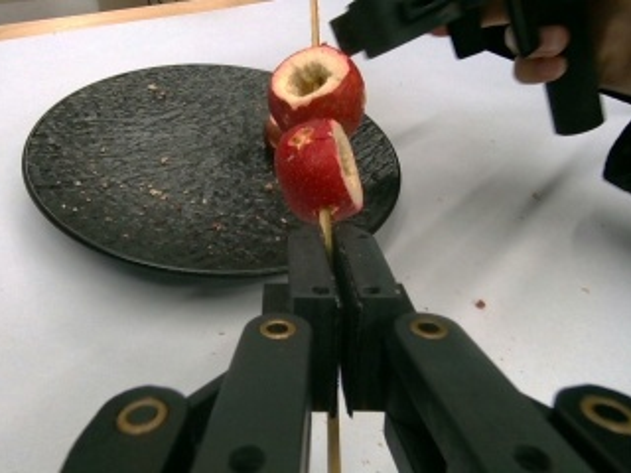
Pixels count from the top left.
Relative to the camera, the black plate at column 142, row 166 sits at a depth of 23.4 centimeters.
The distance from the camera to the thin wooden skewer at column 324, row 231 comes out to 10.4 centimeters.
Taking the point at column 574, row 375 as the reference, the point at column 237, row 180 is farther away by 4.5 centimeters.
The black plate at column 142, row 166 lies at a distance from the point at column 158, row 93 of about 7.8 centimeters.
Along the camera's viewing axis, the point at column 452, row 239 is 25.3 centimeters out.
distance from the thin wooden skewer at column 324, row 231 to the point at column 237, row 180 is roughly 15.0 centimeters
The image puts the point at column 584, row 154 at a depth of 35.6 centimeters.
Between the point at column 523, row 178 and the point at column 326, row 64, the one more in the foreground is the point at column 326, row 64.
